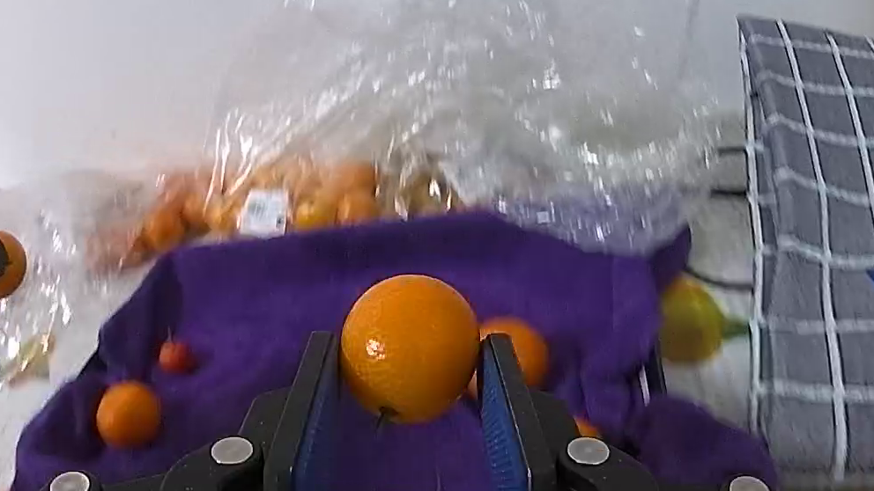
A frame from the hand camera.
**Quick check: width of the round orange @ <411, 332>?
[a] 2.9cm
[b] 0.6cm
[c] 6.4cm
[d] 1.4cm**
a

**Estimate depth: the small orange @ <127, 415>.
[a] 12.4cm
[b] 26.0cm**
b

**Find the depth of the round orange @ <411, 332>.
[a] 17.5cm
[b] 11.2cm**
b

